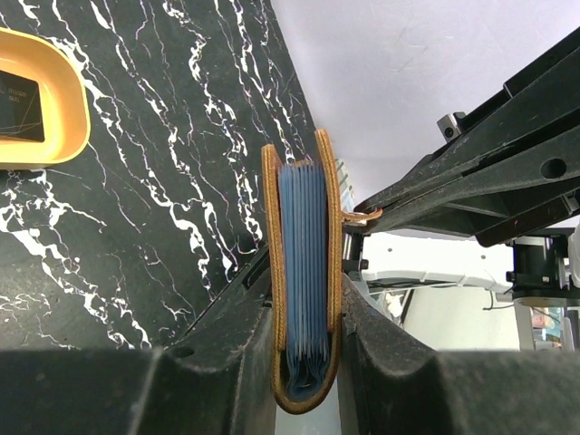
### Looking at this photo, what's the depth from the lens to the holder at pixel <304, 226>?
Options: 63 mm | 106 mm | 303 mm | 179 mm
106 mm

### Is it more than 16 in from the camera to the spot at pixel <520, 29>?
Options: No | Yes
Yes

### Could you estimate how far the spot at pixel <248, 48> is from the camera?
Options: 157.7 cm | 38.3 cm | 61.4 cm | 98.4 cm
61.4 cm

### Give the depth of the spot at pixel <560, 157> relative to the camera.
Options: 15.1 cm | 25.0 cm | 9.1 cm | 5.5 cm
15.1 cm

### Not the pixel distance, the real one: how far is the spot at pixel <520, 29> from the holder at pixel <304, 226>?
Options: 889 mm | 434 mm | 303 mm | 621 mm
621 mm

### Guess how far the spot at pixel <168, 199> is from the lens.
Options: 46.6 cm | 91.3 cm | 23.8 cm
46.6 cm

